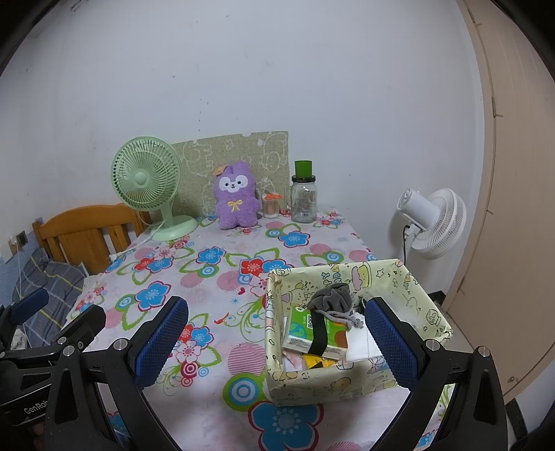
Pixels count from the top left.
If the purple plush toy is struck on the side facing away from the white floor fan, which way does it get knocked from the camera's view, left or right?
right
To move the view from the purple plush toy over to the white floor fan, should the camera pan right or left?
right
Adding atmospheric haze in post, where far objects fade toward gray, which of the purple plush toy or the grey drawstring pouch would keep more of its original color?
the grey drawstring pouch
